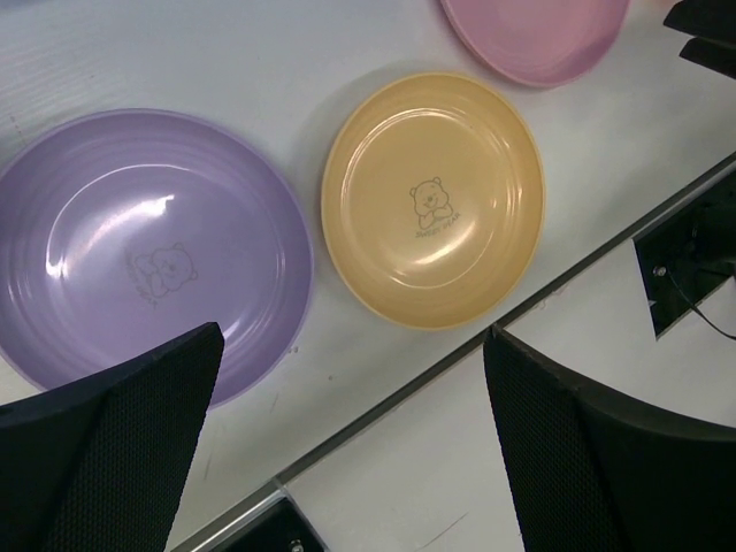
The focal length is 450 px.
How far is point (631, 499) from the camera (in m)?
0.064
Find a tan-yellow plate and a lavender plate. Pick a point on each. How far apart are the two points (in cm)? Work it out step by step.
Tan-yellow plate: at (432, 186), depth ≈ 37.0 cm
Lavender plate: at (150, 227), depth ≈ 29.9 cm
Difference across the image ≈ 20.2 cm
Depth difference = 37.0 − 29.9 = 7.1 cm
Straight-line distance = √(difference across the image² + depth difference²) = √(20.2² + 7.1²) = 21.4 cm
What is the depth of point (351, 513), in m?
0.389
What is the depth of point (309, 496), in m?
0.372
